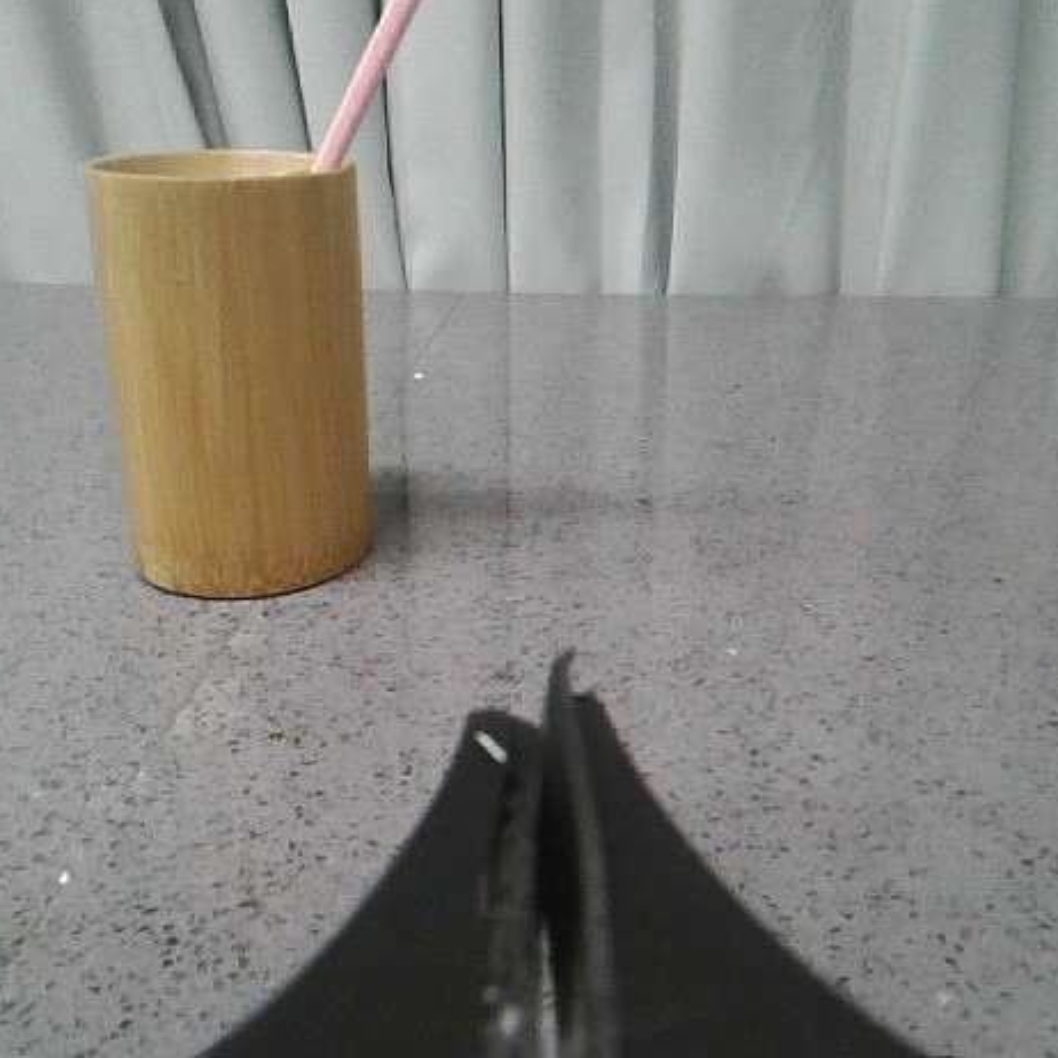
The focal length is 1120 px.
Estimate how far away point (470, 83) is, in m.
0.714
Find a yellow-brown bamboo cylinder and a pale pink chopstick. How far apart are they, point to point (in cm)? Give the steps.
Yellow-brown bamboo cylinder: at (230, 369), depth ≈ 33.1 cm
Pale pink chopstick: at (372, 62), depth ≈ 32.9 cm
Gap across the image ≈ 9.8 cm
Depth gap = 33.1 - 32.9 = 0.2 cm
Total distance = √(gap across the image² + depth gap²) = √(9.8² + 0.2²) = 9.8 cm
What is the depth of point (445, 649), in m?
0.329
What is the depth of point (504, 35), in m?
0.702
